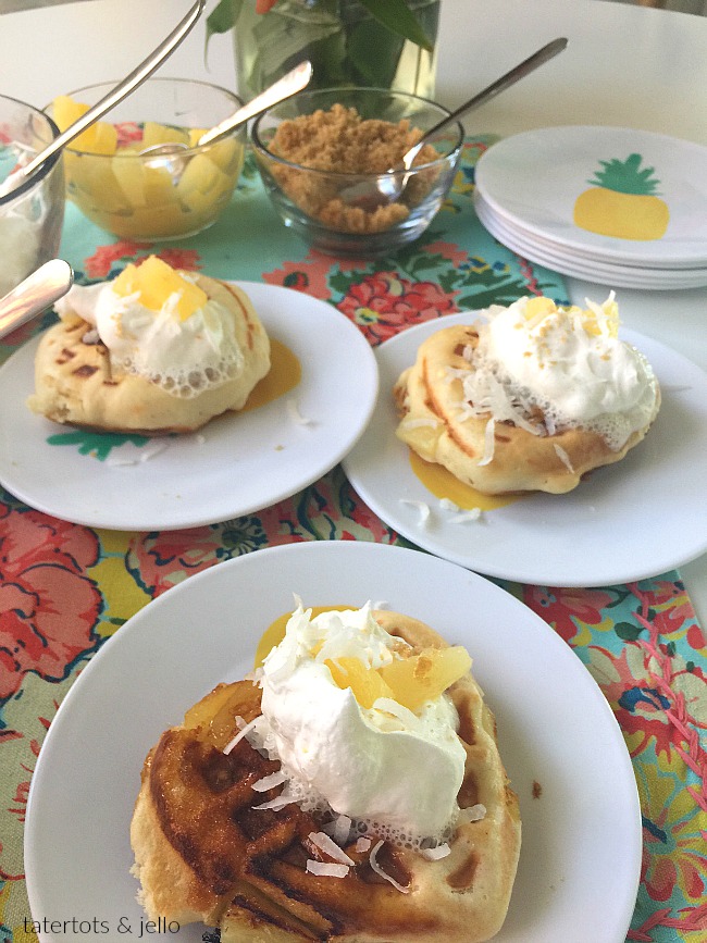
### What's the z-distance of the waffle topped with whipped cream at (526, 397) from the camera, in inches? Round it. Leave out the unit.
22

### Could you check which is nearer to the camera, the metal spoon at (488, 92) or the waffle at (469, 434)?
waffle

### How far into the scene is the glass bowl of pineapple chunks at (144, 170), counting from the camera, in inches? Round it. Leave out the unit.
25

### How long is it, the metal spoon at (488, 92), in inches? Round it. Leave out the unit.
6

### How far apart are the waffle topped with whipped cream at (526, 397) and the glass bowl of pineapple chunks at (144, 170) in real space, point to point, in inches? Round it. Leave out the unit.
9

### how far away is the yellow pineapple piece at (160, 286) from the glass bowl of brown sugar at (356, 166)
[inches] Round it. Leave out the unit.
6

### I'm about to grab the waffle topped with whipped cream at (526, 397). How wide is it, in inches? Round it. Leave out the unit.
5

